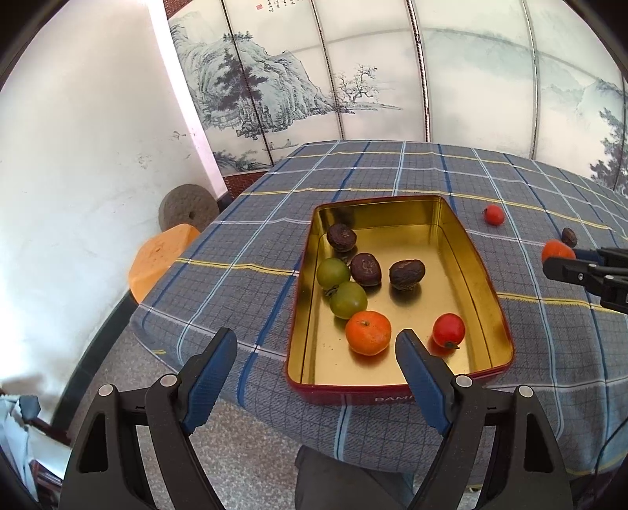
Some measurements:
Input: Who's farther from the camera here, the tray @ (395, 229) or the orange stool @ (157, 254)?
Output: The orange stool.
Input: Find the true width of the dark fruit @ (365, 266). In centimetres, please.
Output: 3.3 centimetres.
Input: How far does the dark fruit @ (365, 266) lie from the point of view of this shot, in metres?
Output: 0.255 metres.
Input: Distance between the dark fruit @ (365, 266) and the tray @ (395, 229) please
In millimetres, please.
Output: 104 millimetres.
